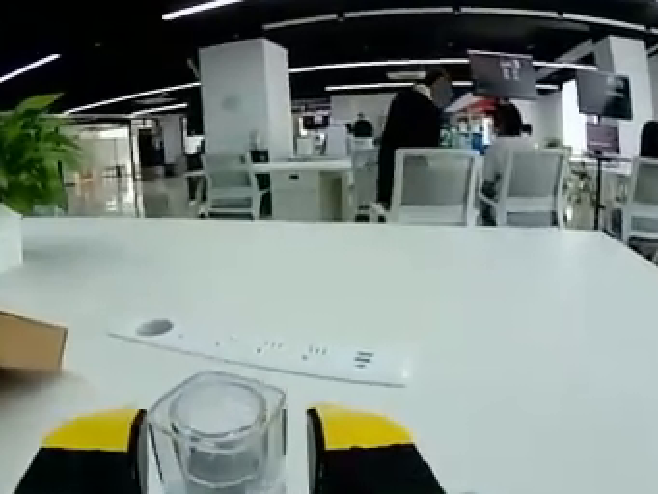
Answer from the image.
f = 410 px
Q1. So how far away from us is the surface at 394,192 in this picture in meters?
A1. 2.03

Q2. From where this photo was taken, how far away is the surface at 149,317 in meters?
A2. 0.41

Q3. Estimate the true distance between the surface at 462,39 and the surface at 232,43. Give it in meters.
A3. 3.47

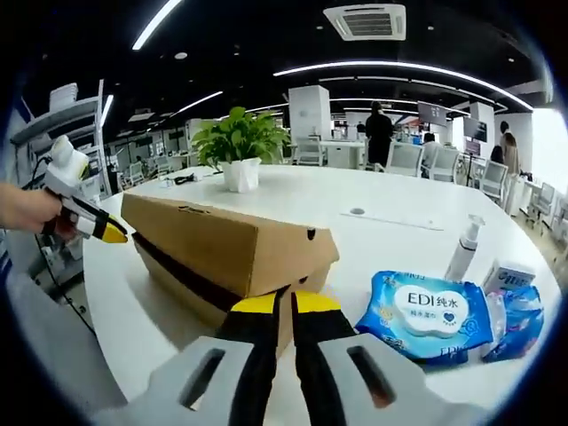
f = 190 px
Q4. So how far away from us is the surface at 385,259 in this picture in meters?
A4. 0.29

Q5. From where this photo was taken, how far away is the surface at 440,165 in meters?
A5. 1.78

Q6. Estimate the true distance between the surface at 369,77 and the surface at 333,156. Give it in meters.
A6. 3.07

